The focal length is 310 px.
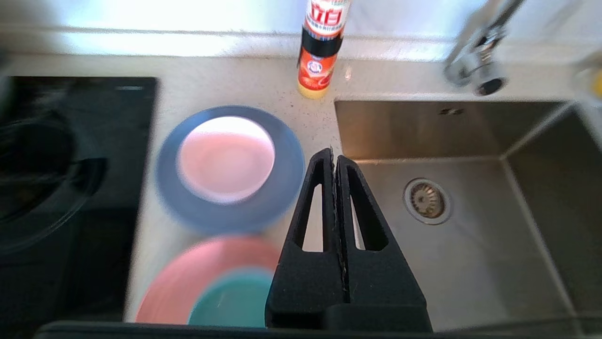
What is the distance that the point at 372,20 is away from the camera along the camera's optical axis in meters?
0.533

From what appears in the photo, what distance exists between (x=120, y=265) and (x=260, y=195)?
0.621 ft

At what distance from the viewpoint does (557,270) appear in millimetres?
647

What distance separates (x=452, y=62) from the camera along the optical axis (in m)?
0.575

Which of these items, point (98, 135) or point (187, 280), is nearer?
point (187, 280)

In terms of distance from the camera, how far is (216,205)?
400mm

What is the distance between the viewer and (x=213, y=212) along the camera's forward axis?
1.289 ft

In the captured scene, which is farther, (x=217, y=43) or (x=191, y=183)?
(x=217, y=43)

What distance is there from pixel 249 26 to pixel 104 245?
0.395 meters

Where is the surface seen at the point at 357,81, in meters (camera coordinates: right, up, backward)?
(0.101, 0.170, -0.567)

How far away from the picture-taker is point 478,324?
1.931ft

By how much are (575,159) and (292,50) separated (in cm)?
60.3

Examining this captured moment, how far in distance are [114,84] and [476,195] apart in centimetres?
78.3

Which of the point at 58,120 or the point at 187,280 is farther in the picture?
the point at 58,120

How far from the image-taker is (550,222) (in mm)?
661

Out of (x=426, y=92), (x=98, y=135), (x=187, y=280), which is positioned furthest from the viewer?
(x=426, y=92)

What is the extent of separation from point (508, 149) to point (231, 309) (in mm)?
752

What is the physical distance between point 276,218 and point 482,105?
487 millimetres

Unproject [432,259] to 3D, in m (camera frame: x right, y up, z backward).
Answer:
(0.272, -0.181, -0.639)

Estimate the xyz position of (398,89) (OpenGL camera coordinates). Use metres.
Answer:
(0.179, 0.157, -0.570)

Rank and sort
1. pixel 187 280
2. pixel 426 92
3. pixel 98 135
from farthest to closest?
pixel 426 92, pixel 98 135, pixel 187 280

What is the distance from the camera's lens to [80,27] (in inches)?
18.57

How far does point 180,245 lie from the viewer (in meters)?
0.378
